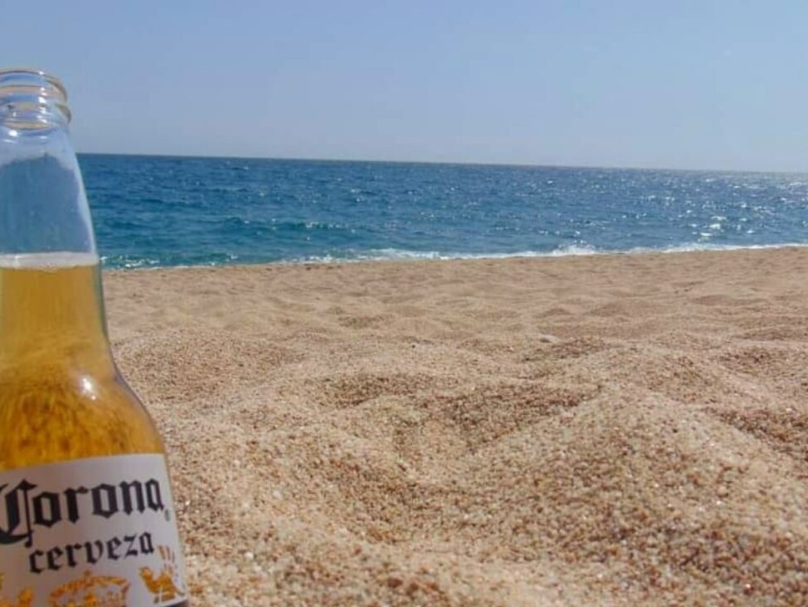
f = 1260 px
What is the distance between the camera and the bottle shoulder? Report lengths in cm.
35.7 cm.
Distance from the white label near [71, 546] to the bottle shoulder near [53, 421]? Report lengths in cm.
3.8 cm.
